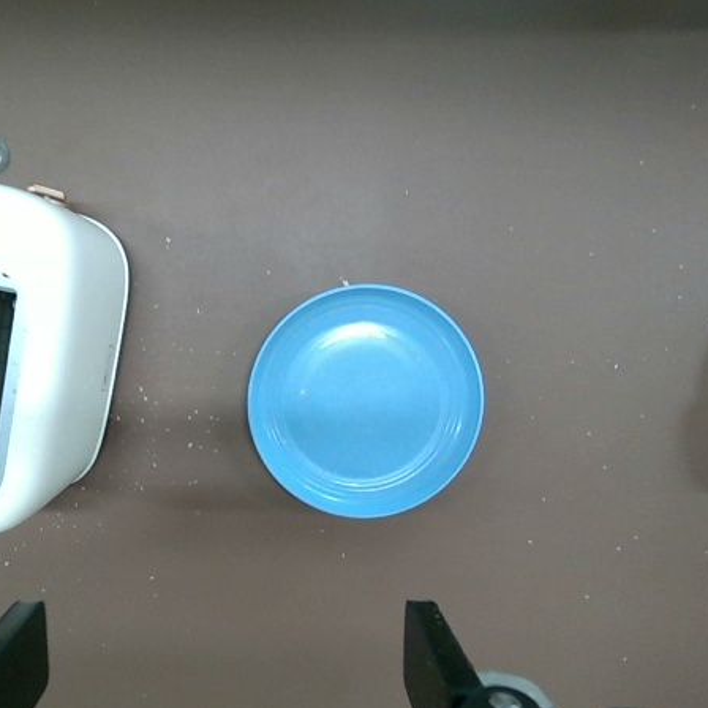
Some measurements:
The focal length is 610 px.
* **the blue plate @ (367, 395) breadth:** 198 mm
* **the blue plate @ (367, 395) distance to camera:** 531 mm
